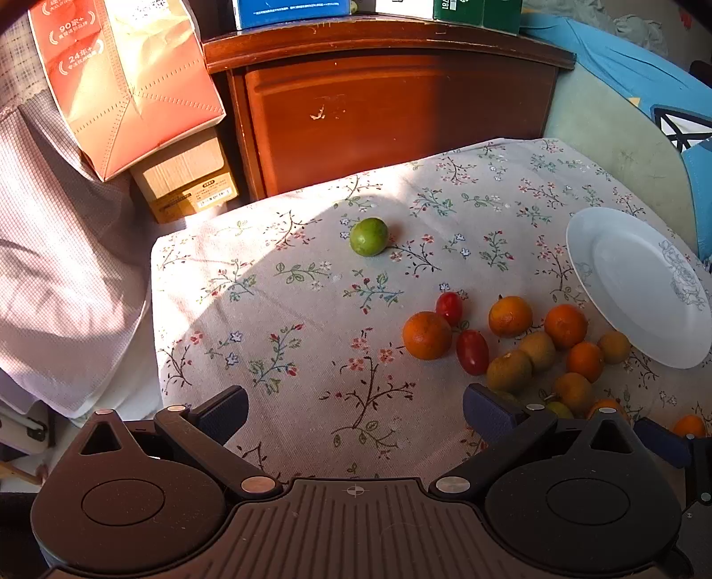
the green fruit at (369, 234) width estimate (centimeters) = 3.0
viewer distance to the white plate at (631, 272) (centimeters) = 24.9
range the green fruit at (369, 234) to the white plate at (631, 272) (centimeters) = 26.8
